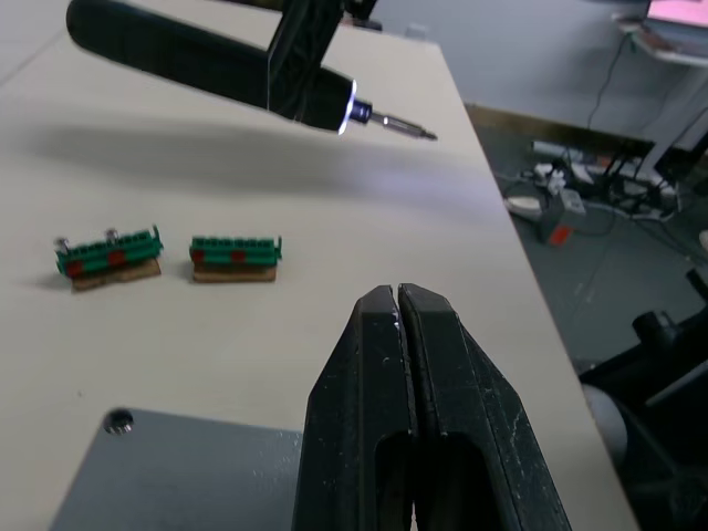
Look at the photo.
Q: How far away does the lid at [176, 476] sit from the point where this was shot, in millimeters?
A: 116 millimeters.
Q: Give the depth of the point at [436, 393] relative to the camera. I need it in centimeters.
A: 6.3 centimeters.
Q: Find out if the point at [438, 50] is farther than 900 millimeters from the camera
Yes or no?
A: No.
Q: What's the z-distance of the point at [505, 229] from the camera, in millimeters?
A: 312 millimeters.
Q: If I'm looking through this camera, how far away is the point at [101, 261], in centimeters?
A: 21.2 centimeters.
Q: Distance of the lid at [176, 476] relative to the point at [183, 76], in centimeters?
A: 21.3 centimeters.
